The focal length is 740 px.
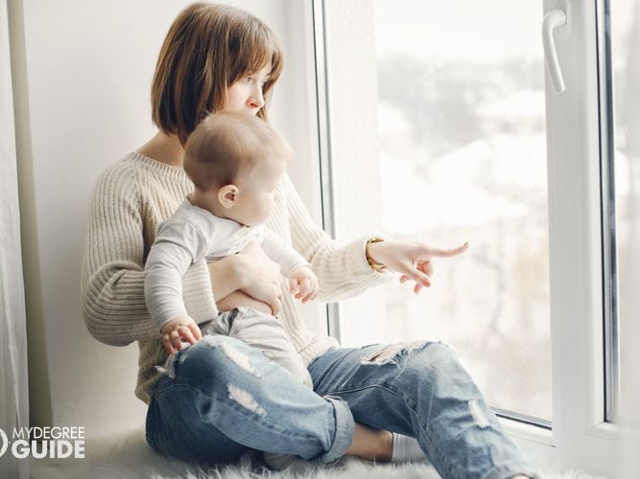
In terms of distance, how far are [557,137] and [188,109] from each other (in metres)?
0.63

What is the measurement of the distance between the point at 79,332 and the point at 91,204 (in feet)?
0.99

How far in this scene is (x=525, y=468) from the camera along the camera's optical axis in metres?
0.94

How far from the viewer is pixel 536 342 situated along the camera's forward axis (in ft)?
4.34

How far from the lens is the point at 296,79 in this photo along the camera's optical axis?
1.72 metres

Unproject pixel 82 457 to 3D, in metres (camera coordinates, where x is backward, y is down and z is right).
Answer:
(-1.28, 0.38, -0.41)

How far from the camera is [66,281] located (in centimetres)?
143

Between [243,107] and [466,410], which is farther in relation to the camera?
[243,107]

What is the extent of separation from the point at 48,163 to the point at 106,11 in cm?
33

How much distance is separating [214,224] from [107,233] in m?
0.19

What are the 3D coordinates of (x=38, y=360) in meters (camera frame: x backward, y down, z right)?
(-1.43, 0.23, -0.54)

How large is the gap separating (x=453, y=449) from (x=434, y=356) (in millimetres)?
170

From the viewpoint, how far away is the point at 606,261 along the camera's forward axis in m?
1.15

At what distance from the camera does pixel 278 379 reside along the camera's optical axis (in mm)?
1067

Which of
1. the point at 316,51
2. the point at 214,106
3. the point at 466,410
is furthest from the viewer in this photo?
the point at 316,51

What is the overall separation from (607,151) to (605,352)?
31cm

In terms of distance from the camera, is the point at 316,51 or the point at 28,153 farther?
the point at 316,51

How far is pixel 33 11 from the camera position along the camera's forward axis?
54.1 inches

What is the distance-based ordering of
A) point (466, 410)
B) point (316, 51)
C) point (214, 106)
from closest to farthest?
point (466, 410), point (214, 106), point (316, 51)

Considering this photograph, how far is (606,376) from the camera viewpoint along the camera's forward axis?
1171 mm

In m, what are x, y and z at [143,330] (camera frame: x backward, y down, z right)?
(-1.18, 0.15, -0.28)

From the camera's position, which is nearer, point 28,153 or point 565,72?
point 565,72

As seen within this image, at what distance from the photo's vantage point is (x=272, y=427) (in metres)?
1.03
